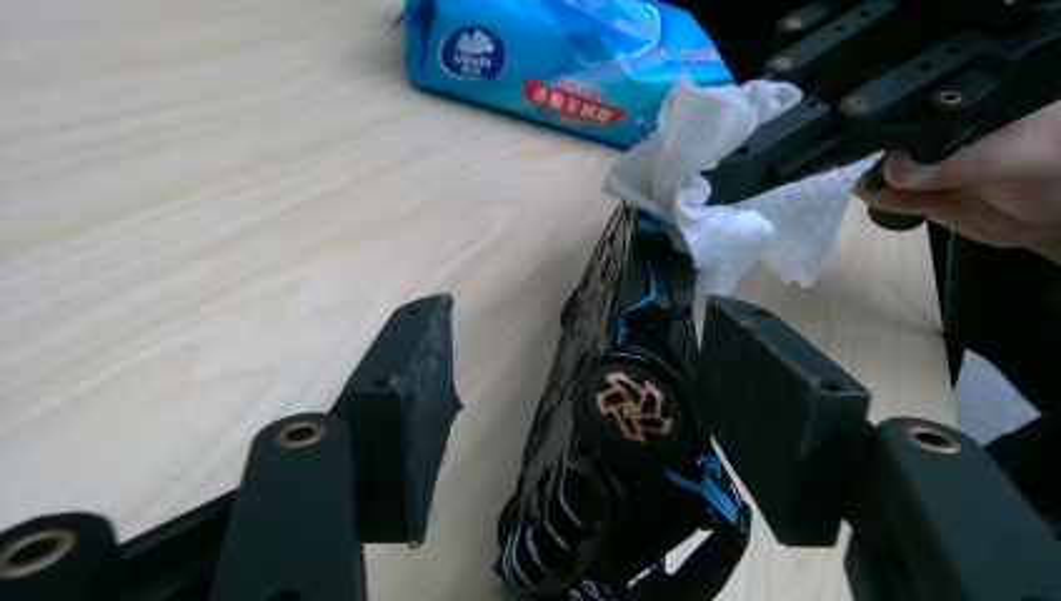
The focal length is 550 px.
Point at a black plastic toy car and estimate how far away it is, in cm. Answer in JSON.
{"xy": [624, 487], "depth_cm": 8.4}
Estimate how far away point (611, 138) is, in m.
0.330
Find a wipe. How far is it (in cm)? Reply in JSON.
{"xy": [569, 63], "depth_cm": 29.9}
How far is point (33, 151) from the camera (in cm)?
19.1
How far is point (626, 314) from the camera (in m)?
0.109
